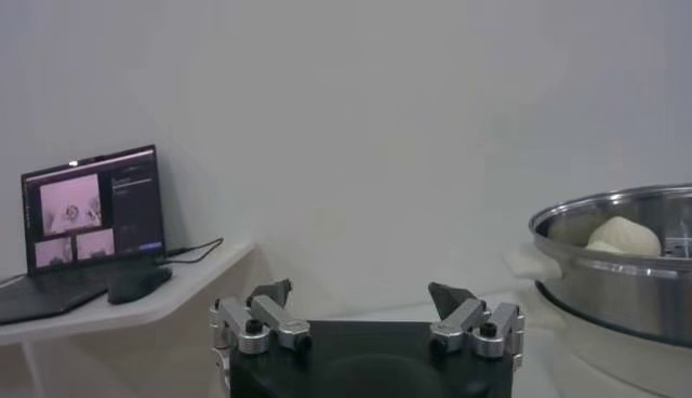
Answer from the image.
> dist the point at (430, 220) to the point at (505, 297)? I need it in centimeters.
21.4 cm
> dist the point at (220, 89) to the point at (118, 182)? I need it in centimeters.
31.1 cm
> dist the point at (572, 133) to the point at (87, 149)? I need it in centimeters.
106.9 cm
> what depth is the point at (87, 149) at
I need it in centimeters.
83.9 cm
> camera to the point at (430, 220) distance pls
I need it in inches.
29.3 in
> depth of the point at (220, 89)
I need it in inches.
30.5 in
